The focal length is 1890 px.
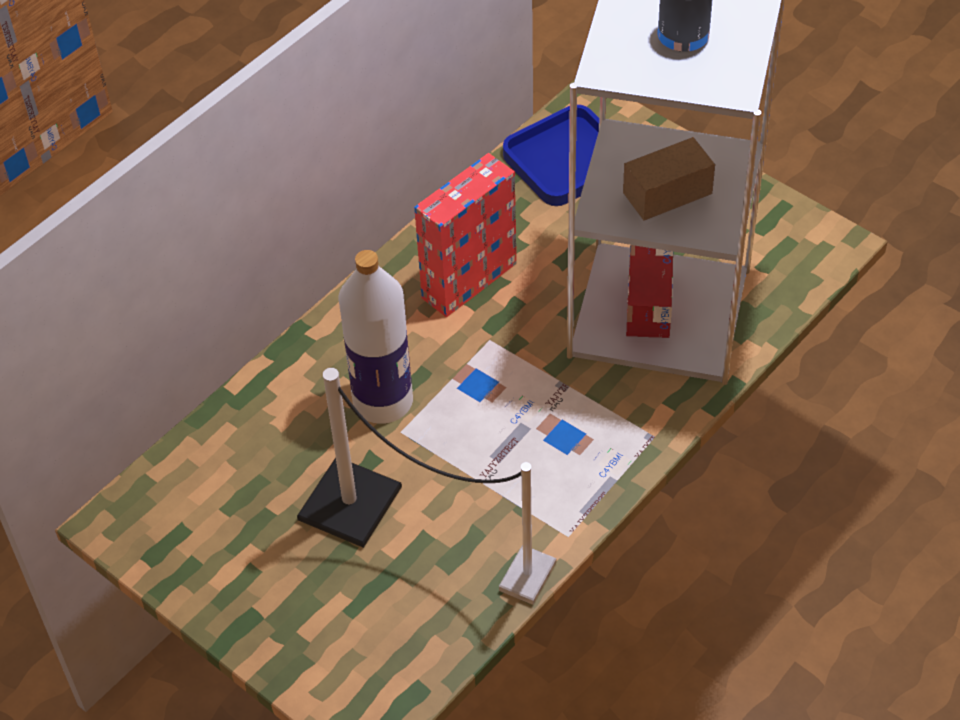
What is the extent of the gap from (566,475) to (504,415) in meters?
0.14

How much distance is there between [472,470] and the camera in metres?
2.66

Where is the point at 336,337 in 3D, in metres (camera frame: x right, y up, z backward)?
(-0.214, 0.034, -2.814)

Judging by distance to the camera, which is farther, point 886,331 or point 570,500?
point 886,331

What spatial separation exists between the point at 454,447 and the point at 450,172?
69.7 centimetres

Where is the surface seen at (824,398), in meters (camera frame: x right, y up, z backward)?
(0.649, -0.072, -3.553)

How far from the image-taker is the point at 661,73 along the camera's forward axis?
2358 millimetres

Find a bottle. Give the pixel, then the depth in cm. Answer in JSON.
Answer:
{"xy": [376, 341], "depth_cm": 256.5}

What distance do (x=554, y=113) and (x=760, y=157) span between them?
1.658 ft

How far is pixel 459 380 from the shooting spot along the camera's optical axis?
9.047ft

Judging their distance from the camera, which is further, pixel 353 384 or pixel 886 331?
pixel 886 331

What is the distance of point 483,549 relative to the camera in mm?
2578

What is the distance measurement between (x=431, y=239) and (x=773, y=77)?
1.762 feet

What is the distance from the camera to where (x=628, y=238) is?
8.356 ft

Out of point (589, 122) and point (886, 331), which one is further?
point (886, 331)

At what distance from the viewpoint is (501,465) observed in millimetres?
2662

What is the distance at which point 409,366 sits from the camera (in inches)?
105.19

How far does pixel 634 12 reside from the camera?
95.61 inches
